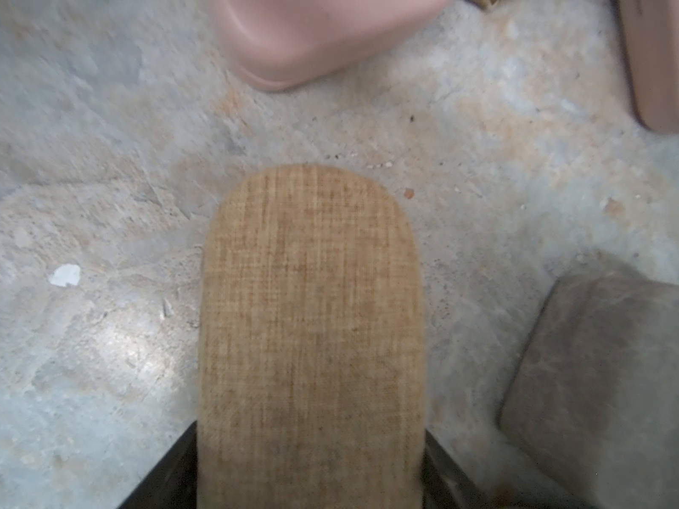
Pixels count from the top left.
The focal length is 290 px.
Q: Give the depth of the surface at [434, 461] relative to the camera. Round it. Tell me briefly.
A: Close to 3 in.
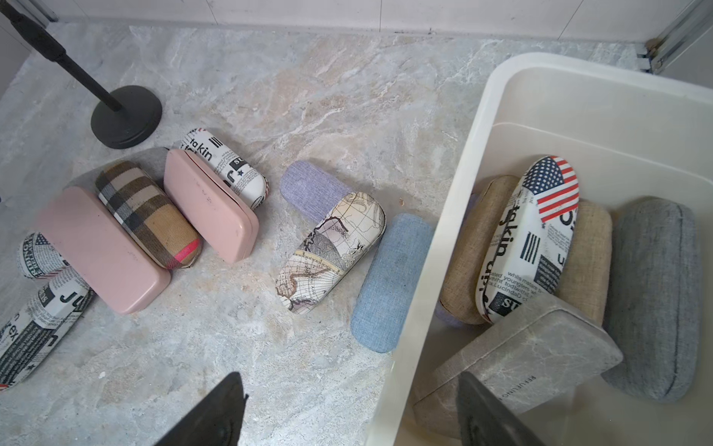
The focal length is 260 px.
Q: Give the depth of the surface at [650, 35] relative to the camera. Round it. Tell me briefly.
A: Close to 18 in.
